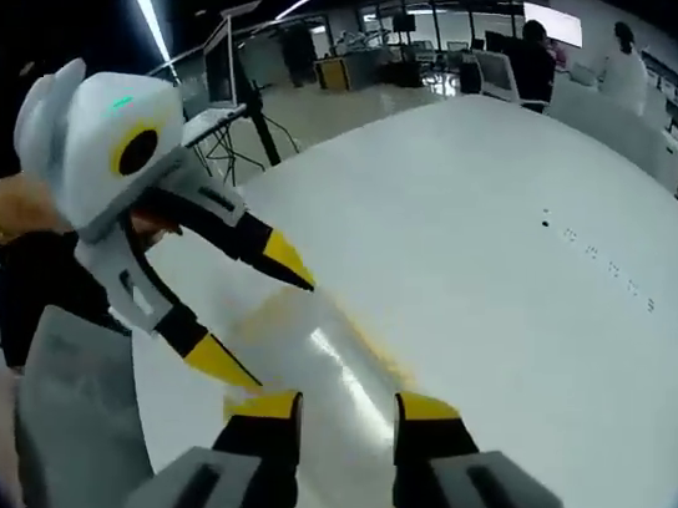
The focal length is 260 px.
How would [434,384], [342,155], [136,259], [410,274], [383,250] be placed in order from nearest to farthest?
[136,259]
[434,384]
[410,274]
[383,250]
[342,155]

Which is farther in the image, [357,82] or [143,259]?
[357,82]

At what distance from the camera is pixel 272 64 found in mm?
4133

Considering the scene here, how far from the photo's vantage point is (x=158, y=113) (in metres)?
0.077

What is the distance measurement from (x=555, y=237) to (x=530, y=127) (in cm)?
46.9

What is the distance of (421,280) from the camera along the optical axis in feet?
0.894

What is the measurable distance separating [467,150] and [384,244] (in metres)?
0.313

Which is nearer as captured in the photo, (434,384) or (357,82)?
(434,384)

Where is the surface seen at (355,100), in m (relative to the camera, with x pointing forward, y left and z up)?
(3.441, -0.239, 2.307)

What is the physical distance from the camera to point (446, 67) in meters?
3.471

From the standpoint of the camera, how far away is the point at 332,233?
35.8 cm

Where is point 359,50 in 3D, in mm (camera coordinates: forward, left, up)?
(3728, -349, 3741)

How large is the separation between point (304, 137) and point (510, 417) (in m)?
2.918

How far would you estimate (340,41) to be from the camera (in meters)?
3.711

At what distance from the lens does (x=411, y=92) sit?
335.5 centimetres

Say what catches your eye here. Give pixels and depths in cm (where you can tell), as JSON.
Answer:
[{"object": "container", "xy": [337, 365], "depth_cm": 22.9}, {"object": "grey chair", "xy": [69, 409]}]

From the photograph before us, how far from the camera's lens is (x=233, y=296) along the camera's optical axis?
317 mm

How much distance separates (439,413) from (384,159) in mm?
462
